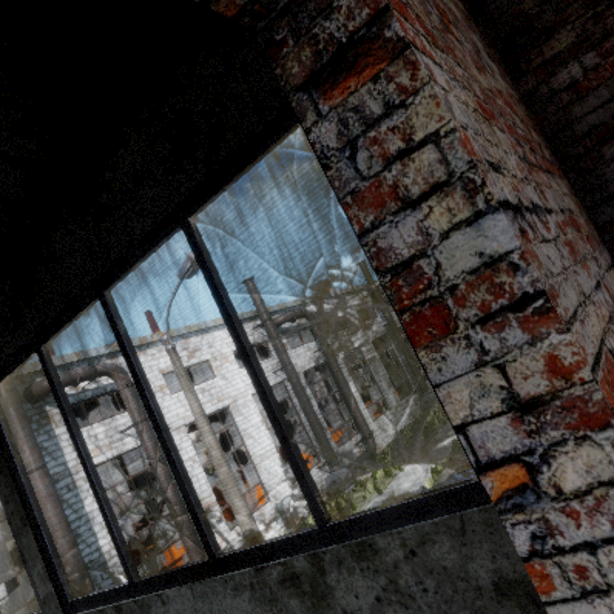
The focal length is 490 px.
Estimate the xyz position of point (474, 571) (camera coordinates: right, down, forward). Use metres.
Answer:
(0.56, 0.87, 1.61)

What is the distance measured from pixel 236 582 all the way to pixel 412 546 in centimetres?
96

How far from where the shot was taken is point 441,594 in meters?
1.70

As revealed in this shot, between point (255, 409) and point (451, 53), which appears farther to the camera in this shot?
point (255, 409)

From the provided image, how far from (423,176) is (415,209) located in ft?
0.22

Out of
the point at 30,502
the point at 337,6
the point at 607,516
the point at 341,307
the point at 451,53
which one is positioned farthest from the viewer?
the point at 341,307

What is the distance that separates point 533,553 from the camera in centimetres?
97

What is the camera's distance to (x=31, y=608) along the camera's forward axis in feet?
98.4

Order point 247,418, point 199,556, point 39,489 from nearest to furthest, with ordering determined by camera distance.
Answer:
point 39,489, point 199,556, point 247,418

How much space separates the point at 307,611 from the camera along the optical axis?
82.0 inches

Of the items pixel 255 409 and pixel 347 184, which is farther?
pixel 255 409

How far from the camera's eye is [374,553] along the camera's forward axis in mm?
1842

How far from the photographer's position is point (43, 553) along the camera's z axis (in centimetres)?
333

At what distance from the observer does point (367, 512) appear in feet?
6.11

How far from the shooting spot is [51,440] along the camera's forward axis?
19410 mm

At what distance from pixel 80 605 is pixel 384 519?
2.32 meters

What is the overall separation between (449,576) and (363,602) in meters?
0.41

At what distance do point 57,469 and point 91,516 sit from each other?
2074 millimetres

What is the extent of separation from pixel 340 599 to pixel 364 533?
1.04 ft

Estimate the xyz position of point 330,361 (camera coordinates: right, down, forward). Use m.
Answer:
(1.69, 3.41, 31.37)

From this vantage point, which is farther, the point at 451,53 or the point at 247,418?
the point at 247,418

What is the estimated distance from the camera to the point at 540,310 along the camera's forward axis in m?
0.89

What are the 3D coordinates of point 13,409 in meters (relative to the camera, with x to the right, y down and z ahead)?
(-9.56, 3.35, 17.79)
